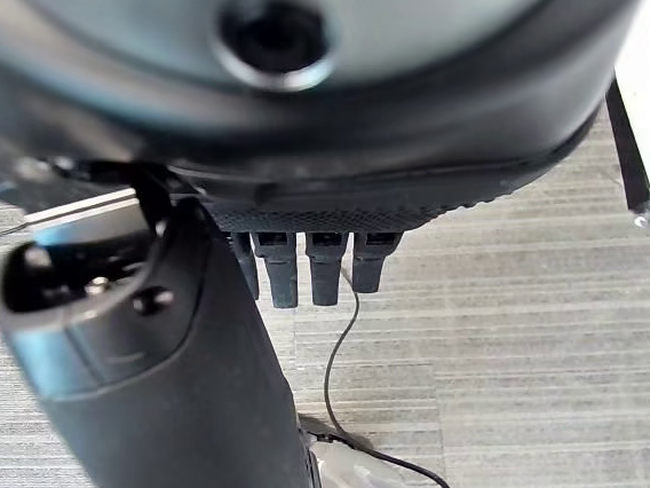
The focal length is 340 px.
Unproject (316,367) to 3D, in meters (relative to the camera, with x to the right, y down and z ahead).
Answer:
(-0.017, 0.242, 0.667)

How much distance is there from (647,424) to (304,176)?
0.897 m

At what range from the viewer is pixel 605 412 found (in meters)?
0.639

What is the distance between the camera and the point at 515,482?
2.009 ft

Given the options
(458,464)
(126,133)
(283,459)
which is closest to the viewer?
(126,133)

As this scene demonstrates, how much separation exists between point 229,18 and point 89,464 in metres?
0.078

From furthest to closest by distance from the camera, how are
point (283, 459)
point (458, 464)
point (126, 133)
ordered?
point (458, 464)
point (283, 459)
point (126, 133)

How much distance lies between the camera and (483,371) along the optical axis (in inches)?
25.78

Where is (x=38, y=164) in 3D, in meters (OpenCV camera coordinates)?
(-0.043, -0.012, 0.052)

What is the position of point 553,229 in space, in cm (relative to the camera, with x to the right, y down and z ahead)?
(46.3, -2.8, 71.9)

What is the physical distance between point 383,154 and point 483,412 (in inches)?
28.38

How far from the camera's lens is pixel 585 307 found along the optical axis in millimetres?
682

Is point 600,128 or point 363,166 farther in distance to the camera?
point 600,128

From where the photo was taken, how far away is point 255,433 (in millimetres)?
70

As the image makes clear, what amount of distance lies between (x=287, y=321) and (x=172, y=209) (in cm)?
65.5

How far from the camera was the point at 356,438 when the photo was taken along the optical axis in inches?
24.91

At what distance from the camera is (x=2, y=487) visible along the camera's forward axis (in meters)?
0.651

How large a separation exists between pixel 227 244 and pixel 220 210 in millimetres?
11

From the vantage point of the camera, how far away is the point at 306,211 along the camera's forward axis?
0.081 metres

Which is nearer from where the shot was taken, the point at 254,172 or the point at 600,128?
the point at 254,172

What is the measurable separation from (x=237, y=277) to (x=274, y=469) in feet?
0.153

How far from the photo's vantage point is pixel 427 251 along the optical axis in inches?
28.00

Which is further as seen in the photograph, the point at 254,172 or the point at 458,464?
the point at 458,464
